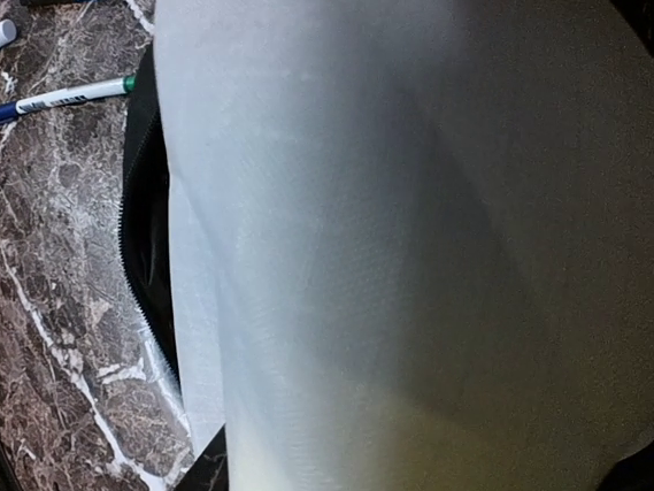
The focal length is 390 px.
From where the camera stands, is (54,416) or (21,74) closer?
(54,416)

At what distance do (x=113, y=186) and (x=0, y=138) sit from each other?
0.12 meters

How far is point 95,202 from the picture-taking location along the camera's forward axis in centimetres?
19.9

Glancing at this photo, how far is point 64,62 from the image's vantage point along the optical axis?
8.40 inches

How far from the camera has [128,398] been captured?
0.18 meters

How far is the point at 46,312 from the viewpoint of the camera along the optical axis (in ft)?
0.62

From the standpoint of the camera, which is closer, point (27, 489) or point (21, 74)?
point (27, 489)

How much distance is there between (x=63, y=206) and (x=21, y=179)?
4.7 centimetres

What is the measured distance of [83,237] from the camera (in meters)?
0.20

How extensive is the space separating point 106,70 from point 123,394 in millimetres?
199

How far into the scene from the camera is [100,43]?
8.45 inches

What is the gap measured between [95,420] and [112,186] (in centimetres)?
13.3

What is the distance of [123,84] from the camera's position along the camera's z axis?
0.20m

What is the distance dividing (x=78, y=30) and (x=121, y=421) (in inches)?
10.36

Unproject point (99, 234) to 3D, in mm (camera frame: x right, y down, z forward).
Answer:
(-128, -6, 196)

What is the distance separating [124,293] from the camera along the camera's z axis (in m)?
0.19

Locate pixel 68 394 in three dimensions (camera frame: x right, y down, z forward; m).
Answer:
(-0.150, 0.087, 0.183)

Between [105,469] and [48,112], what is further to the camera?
[48,112]

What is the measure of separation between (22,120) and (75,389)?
7.25 inches

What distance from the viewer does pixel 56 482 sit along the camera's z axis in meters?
0.17

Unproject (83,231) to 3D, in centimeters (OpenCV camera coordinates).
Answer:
(-14.0, -0.7, 19.6)
